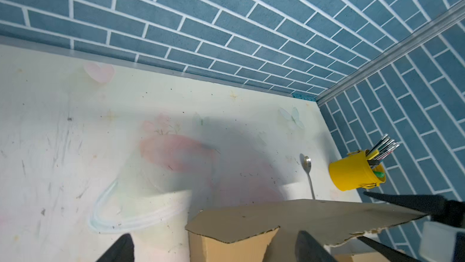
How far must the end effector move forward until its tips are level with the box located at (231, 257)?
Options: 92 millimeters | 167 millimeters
167 millimeters
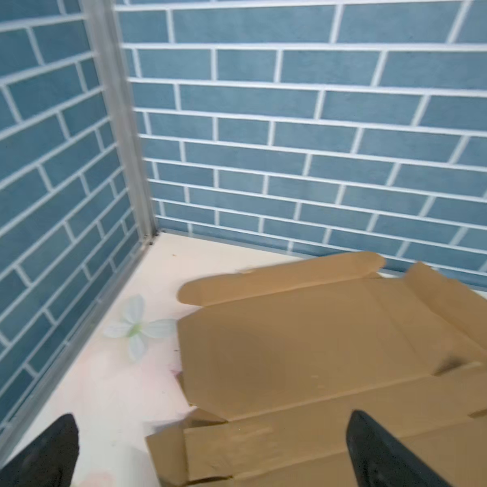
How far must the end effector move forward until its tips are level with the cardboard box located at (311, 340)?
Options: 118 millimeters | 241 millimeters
241 millimeters
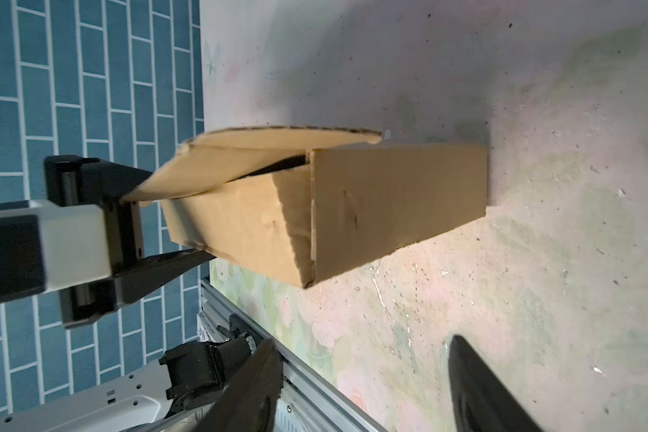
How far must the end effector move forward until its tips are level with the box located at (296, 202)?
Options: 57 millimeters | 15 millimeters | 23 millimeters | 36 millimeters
36 millimeters
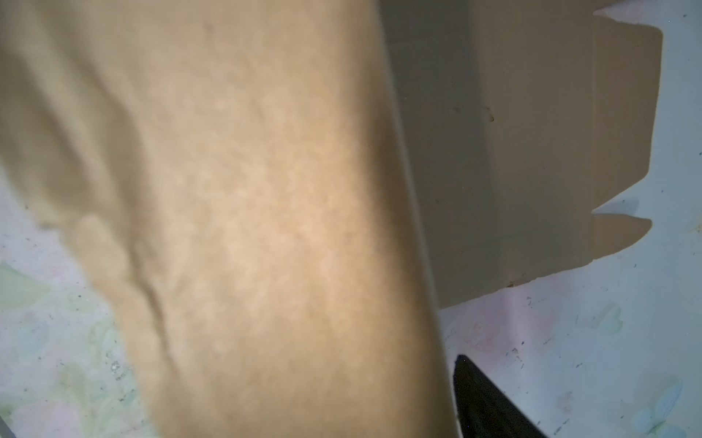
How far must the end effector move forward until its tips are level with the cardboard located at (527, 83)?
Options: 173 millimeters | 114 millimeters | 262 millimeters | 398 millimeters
173 millimeters
